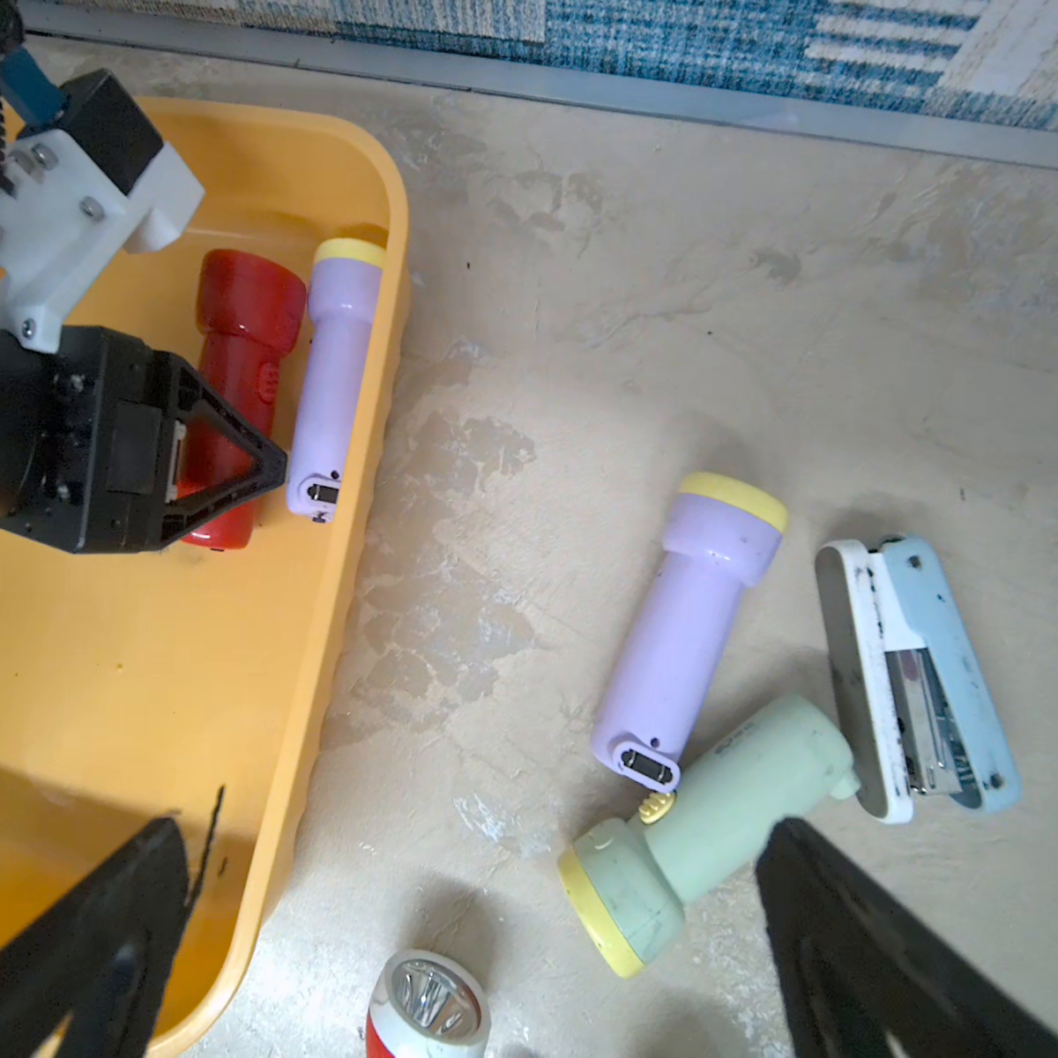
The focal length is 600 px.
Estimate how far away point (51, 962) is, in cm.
6.7
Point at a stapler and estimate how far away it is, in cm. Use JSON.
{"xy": [919, 718], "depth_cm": 23.8}
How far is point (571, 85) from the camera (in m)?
0.345
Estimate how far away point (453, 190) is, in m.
0.329
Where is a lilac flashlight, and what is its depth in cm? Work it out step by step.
Pixel: (725, 526)
Edge pixels: (626, 775), (741, 483)
Apparent span = √((741 − 626)² + (775 − 483)²) = 314 px
Real span ≈ 11.8 cm
Distance from the camera = focal length × real span ÷ apparent span = 600 × 11.8 ÷ 314 = 22.5 cm
